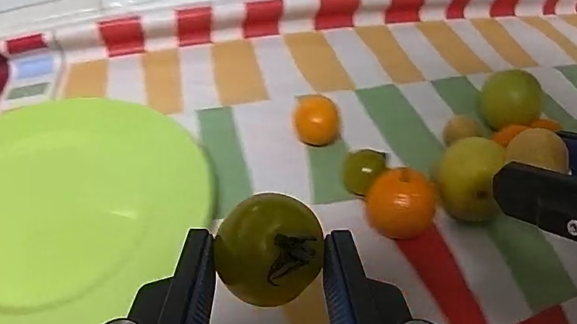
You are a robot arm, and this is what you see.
Q1. width of the yellow-green fruit at (x=271, y=240)?
A1. 2.9cm.

Q2. Of the yellow-green fruit at (x=271, y=240) and the lime-green plate at (x=31, y=233), which has the smaller depth?
A2. The yellow-green fruit.

